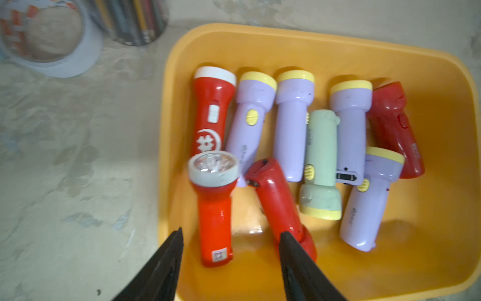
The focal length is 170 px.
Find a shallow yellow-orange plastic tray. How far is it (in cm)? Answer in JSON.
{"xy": [423, 260], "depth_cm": 21.8}
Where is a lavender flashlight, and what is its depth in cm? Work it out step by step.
Position in the image: (294, 97)
Endpoints: (289, 181), (296, 70)
Size in pixels = √((296 − 289)² + (181 − 70)²) = 111 px
Actual size ≈ 12.3 cm
Distance = focal length × actual size / size in pixels = 170 × 12.3 / 111 = 18.8 cm
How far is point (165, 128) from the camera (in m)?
0.142
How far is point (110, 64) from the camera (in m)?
0.207
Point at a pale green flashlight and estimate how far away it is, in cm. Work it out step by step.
Position in the image: (319, 196)
Endpoints: (320, 109), (320, 218)
Size in pixels = 218 − 109 = 109 px
Actual size ≈ 12.3 cm
Distance = focal length × actual size / size in pixels = 170 × 12.3 / 109 = 19.2 cm
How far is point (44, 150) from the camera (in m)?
0.191
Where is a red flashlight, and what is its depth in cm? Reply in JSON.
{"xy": [388, 118], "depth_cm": 22.7}
